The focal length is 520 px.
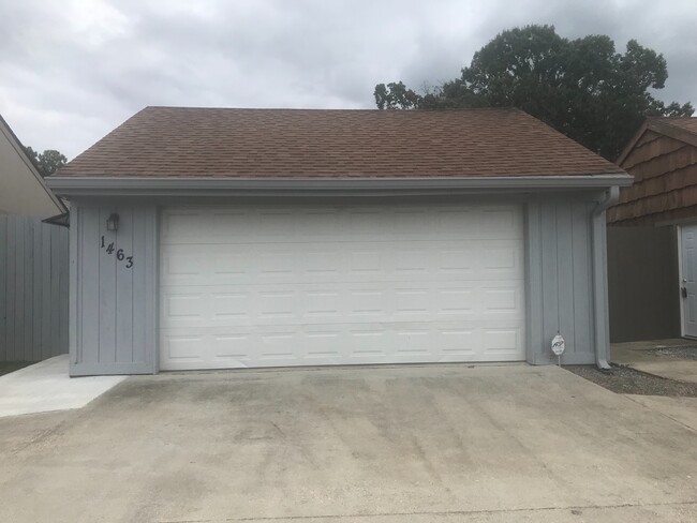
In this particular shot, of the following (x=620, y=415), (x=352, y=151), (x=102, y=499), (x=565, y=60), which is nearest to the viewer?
(x=102, y=499)

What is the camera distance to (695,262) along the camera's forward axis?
920 centimetres

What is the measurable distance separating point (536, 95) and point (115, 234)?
63.4 ft

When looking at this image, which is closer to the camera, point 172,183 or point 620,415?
point 620,415

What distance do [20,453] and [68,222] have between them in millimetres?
5016

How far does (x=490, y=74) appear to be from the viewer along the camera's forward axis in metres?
23.4

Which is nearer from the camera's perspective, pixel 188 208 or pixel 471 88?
pixel 188 208

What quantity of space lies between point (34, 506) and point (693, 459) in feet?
16.0

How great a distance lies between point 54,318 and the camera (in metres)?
8.88

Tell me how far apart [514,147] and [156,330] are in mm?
5822

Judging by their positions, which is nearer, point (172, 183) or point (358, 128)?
point (172, 183)

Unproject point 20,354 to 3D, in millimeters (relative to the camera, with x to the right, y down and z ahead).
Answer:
(-5559, 1574, 8906)

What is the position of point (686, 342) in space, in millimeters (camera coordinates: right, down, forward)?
(5862, 1403, 9094)

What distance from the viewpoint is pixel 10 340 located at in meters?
8.91

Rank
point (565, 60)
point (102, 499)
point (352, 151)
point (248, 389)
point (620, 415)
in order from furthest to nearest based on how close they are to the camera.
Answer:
1. point (565, 60)
2. point (352, 151)
3. point (248, 389)
4. point (620, 415)
5. point (102, 499)

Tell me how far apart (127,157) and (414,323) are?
15.0 feet

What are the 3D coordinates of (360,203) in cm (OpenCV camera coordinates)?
(17, -81, 729)

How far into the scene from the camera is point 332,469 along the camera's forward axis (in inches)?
158

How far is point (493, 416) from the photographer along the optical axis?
5.21m

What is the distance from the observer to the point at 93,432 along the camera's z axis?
191 inches

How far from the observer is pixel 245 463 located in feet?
13.6

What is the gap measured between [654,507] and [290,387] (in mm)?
3940

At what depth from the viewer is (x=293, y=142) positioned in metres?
8.13
